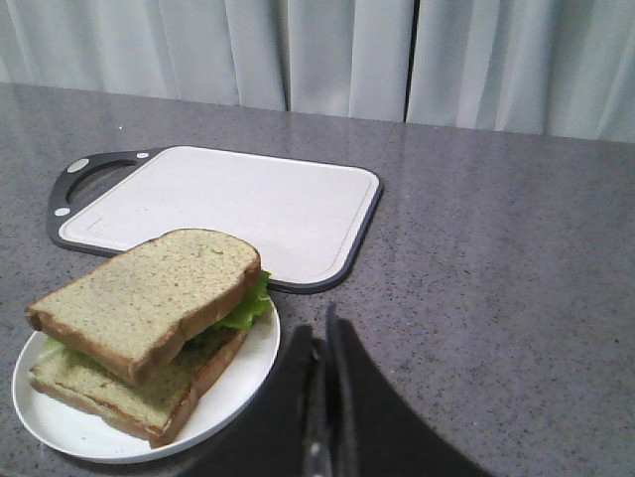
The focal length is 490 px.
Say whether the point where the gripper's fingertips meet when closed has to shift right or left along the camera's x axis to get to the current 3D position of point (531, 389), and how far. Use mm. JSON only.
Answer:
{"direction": "right", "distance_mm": 149}

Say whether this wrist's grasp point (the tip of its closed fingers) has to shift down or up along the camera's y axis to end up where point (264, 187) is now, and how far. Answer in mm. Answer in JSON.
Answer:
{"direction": "up", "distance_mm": 79}

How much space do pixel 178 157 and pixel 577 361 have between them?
1.682ft

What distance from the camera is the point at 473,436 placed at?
0.314 meters

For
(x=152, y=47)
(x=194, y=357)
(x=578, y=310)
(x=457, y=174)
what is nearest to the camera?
(x=194, y=357)

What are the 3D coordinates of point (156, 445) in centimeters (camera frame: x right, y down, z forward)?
(-9.5, 13.2, 29.7)

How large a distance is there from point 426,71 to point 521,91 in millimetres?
136

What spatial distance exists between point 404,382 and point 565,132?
0.534 m

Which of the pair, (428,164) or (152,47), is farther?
(152,47)

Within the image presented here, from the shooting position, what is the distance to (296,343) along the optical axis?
3.98 inches

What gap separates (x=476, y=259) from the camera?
471 mm

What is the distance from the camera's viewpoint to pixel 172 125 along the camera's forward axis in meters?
0.764

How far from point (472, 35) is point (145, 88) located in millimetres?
556

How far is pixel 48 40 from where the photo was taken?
874 millimetres

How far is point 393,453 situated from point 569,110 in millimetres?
754

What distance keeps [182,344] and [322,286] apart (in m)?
0.152

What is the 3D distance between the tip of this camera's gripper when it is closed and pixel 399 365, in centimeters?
26.3

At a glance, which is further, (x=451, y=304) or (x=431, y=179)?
(x=431, y=179)

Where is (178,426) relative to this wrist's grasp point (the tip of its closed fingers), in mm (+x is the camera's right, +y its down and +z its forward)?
(-88, 93, 192)

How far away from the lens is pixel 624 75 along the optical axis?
64.9 centimetres

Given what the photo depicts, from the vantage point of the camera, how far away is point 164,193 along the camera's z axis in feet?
1.876

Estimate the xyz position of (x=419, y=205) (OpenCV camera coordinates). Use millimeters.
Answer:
(120, -25, 558)

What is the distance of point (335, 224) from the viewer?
0.512m

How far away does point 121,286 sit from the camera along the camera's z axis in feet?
1.134

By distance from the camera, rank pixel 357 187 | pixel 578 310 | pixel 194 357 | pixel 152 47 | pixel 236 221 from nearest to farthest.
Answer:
pixel 194 357
pixel 578 310
pixel 236 221
pixel 357 187
pixel 152 47

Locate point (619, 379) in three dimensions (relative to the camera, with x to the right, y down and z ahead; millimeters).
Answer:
(218, 108, 352)

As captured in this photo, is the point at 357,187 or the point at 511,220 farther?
the point at 357,187
